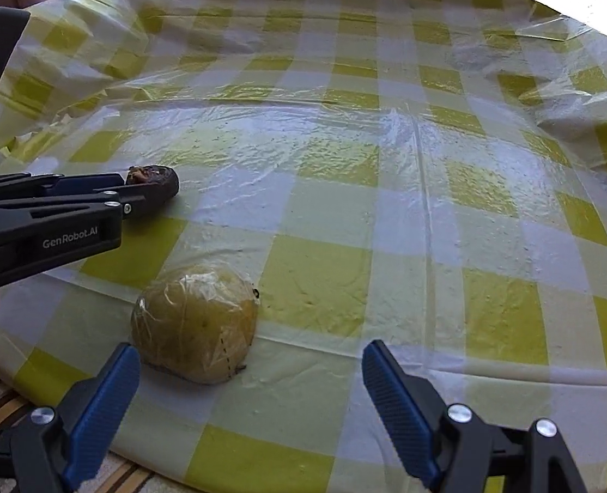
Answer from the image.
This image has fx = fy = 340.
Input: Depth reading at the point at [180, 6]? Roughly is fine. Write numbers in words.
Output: forty-three centimetres
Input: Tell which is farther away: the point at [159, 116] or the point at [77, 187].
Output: the point at [159, 116]
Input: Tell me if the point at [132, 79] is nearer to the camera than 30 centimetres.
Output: no
